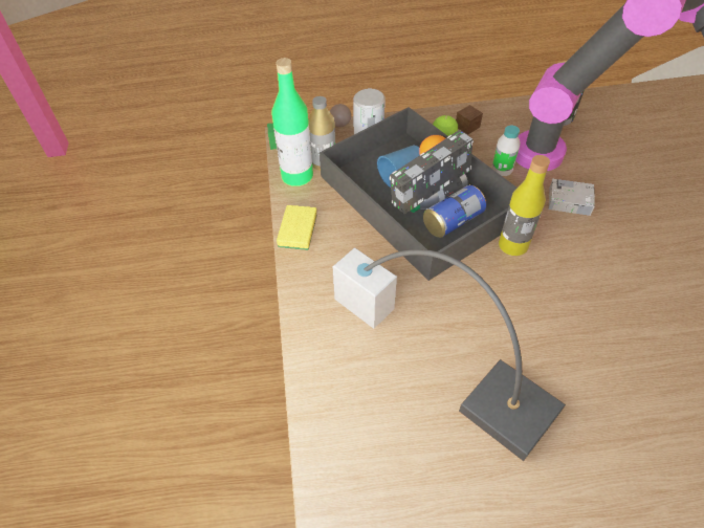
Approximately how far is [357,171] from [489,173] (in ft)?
0.98

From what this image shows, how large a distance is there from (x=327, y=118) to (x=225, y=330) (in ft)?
3.54

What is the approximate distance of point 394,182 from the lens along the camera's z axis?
3.791 feet

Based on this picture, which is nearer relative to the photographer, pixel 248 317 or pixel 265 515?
pixel 265 515

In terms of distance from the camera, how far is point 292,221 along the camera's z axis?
4.046 feet

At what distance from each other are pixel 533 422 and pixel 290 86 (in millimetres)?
767

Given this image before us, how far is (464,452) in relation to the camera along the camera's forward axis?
37.46 inches

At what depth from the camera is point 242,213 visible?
2.44 m

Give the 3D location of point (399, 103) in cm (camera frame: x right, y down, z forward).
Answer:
(23.5, -80.1, 287.8)

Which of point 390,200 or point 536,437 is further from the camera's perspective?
point 390,200

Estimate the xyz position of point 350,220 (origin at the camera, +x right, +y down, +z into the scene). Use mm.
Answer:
(-4, -96, 1265)

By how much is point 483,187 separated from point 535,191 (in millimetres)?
232

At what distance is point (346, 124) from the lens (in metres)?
1.44

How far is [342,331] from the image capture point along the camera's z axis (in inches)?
43.00

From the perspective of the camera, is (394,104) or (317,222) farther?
(394,104)

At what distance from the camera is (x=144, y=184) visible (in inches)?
100.74

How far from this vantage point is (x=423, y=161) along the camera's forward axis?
3.808ft

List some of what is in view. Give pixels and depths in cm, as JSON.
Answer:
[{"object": "ball", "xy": [341, 114], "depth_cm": 141.6}, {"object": "bottle", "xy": [506, 151], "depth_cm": 128.3}, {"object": "box", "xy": [571, 197], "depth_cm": 125.6}, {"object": "sponge", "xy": [297, 227], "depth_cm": 122.2}]
